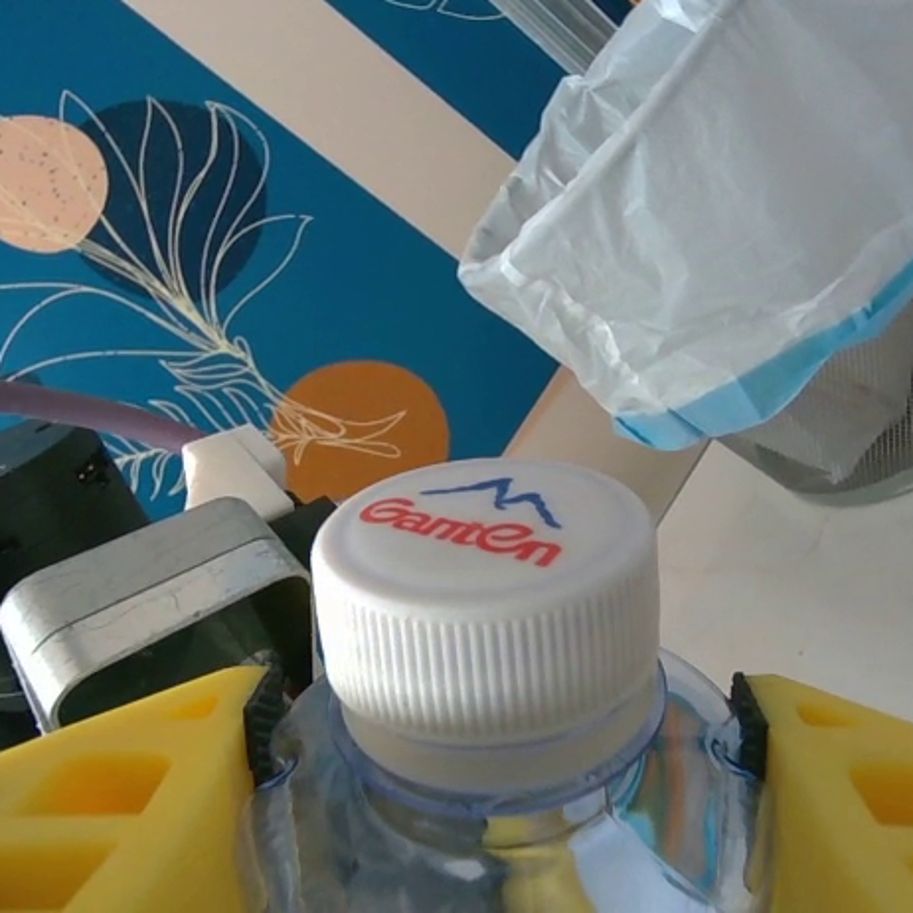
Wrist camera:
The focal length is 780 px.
How wide is the white cap, so I know how far to open the claw in mm? Number only. 30
